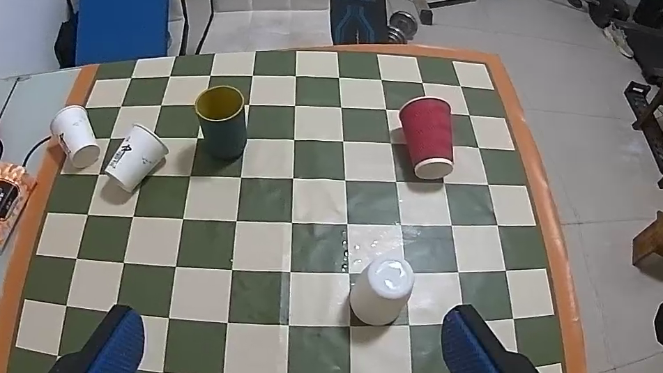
<question>In standard pixel coordinates, does the white cup at column 381, row 291 have a smaller x-coordinate than the dark green cup at column 221, row 121?</question>
<answer>No</answer>
<question>If the dark green cup at column 221, row 121 were nudged slightly rightward in the image, would it get farther sideways from the red ribbed cup at column 427, row 136?</question>
<answer>No</answer>
<question>If you convert top-origin pixel y to y-up coordinates using y' = height - y, which has the larger y', the white cup at column 381, row 291 or the dark green cup at column 221, row 121?</question>
<answer>The dark green cup</answer>
